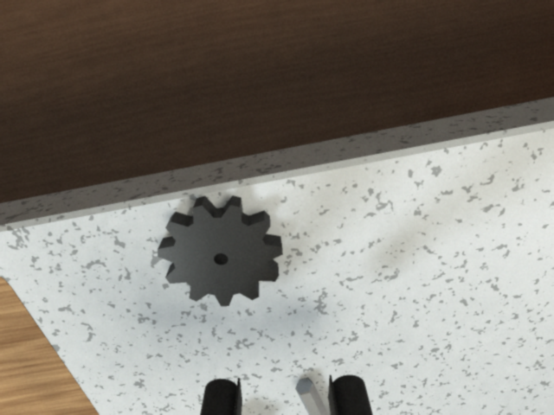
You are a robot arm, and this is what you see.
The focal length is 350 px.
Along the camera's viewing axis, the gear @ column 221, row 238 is 13 cm out.
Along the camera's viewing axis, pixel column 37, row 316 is 15 cm out.
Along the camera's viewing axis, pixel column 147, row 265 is 14 cm out.
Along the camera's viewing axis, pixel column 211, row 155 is 80 cm out.
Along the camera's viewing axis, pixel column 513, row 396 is 19 cm out.
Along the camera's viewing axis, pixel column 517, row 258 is 15 cm out.
